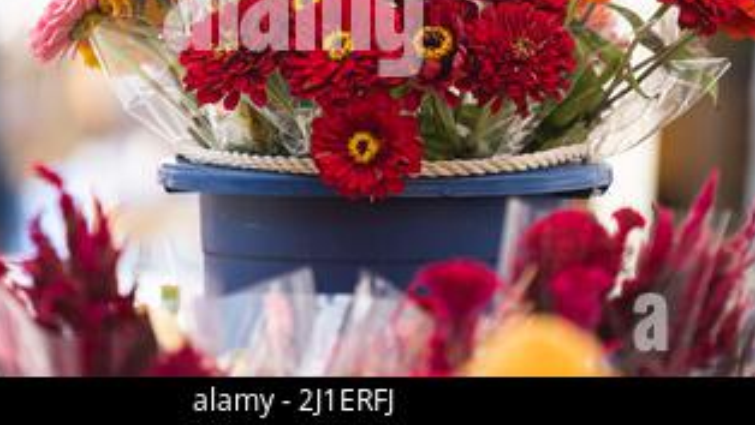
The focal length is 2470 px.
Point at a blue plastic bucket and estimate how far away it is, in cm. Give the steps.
Location: (357, 231)
Edge pixels: (203, 231), (611, 178)
Span in pixels = sqrt((611 - 203)^2 + (231 - 178)^2) = 411 px
Actual span: about 28.6 cm
Distance from the camera = focal length * actual span / span in pixels = 2470 * 28.6 / 411 = 171.9 cm
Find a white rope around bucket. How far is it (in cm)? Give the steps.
Location: (424, 169)
Edge pixels: (179, 154), (587, 159)
Span in pixels = sqrt((587 - 179)^2 + (159 - 154)^2) = 408 px
Actual span: about 28.2 cm
Distance from the camera = focal length * actual span / span in pixels = 2470 * 28.2 / 408 = 170.7 cm
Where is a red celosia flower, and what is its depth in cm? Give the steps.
Location: (75, 291)
Edge pixels: (30, 226), (145, 370)
Span in pixels = sqrt((145 - 30)^2 + (370 - 226)^2) = 184 px
Actual span: about 11.2 cm
Distance from the camera = focal length * actual span / span in pixels = 2470 * 11.2 / 184 = 150.3 cm
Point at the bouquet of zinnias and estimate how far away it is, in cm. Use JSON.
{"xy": [400, 8], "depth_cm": 163.2}
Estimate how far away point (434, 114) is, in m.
1.697
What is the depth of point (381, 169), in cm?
162.6
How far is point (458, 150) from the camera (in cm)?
170.3
